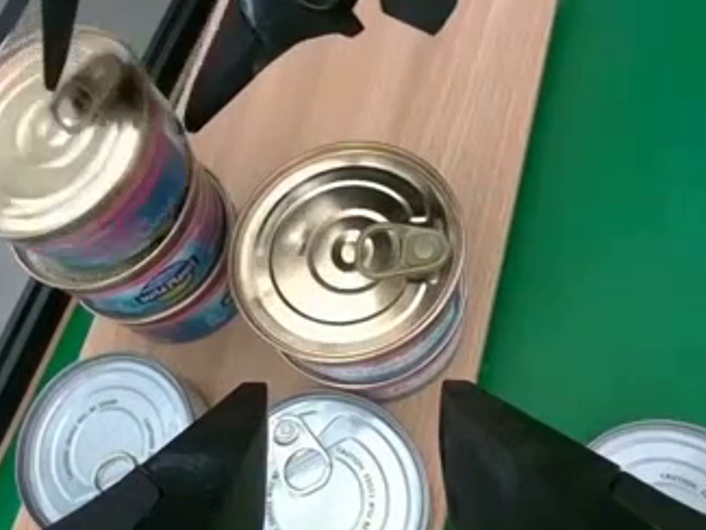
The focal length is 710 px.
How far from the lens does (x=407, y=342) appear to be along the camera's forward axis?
240mm

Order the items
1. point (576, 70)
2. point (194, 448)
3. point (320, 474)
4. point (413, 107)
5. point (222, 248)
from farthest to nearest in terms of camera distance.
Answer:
point (576, 70), point (413, 107), point (222, 248), point (320, 474), point (194, 448)

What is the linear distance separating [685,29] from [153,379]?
0.341 meters

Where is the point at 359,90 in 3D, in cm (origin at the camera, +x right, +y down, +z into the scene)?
(0.2, -9.4, 38.2)

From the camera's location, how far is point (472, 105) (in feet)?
1.192

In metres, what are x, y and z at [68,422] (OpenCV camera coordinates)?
(-0.129, 0.071, 0.306)

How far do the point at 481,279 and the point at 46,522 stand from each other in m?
0.219

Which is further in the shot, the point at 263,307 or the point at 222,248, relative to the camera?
the point at 222,248

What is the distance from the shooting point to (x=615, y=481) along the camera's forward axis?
73 mm

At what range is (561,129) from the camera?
398mm

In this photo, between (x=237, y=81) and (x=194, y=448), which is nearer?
(x=194, y=448)

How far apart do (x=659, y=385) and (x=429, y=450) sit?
0.384 ft

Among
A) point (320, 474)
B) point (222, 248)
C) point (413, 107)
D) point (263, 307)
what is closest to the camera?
point (263, 307)

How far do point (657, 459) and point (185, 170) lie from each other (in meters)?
0.223

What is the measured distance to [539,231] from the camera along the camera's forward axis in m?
0.377

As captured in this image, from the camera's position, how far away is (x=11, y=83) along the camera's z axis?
25.9 centimetres

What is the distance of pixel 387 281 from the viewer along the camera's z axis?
24.5 cm

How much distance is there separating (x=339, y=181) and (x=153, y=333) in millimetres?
127

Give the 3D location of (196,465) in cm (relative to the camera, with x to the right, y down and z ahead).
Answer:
(-1.6, 2.1, 7.2)

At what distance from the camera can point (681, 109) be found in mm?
388

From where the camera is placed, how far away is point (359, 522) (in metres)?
0.263

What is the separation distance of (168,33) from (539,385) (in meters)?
0.331
